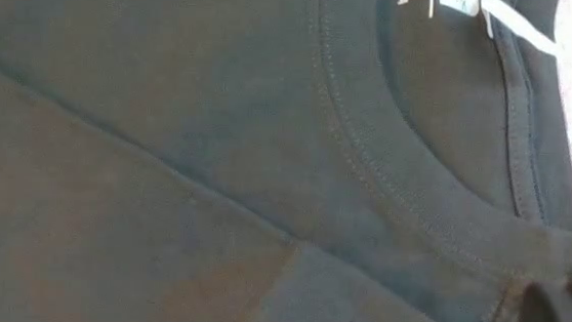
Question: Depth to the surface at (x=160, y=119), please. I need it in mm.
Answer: About 273 millimeters.

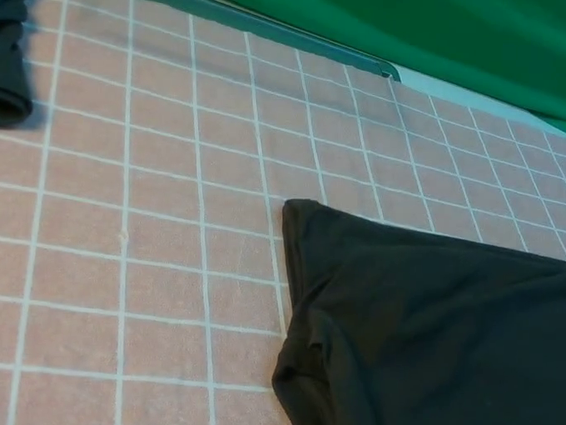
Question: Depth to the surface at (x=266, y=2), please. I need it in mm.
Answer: About 693 millimeters.

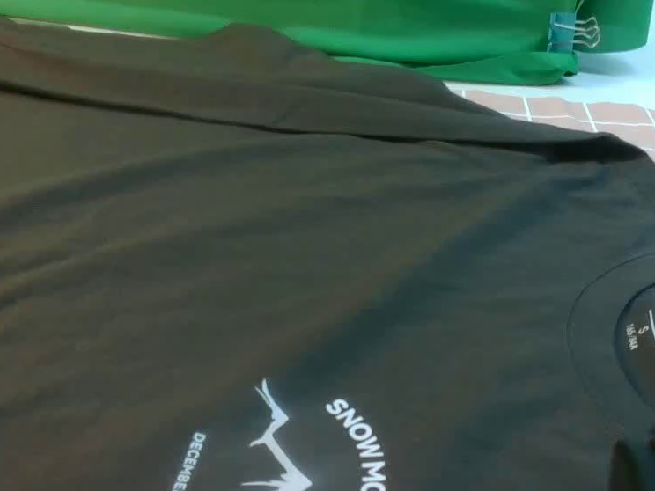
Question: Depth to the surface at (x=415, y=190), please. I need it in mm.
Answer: About 478 millimeters.

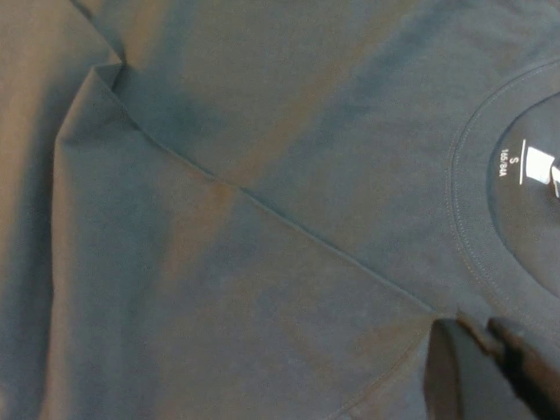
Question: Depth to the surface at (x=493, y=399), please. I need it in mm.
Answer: About 84 millimeters.

